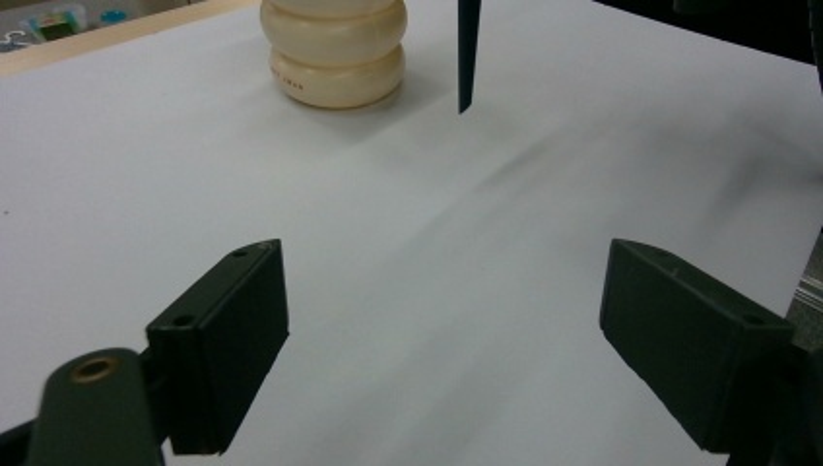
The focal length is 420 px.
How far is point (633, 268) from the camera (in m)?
0.091
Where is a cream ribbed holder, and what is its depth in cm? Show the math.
Pixel: (334, 61)
Edges: (270, 54), (402, 54)
Apparent size = 402 - 270 = 132 px
True size ≈ 9.5 cm
Depth = focal length · true size / apparent size = 420 · 9.5 / 132 = 30.2 cm
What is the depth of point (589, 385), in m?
0.186
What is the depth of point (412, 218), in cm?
24.8
